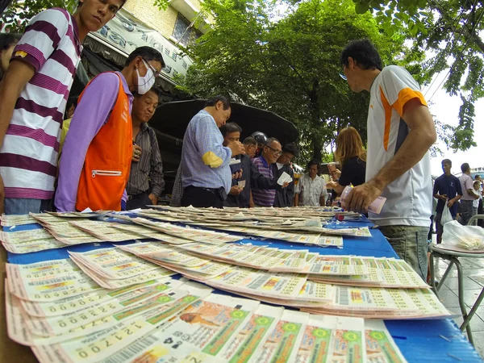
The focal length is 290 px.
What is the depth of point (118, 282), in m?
0.539
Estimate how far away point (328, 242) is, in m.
1.040
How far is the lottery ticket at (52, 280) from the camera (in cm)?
50.1
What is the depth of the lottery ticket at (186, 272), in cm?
59.6
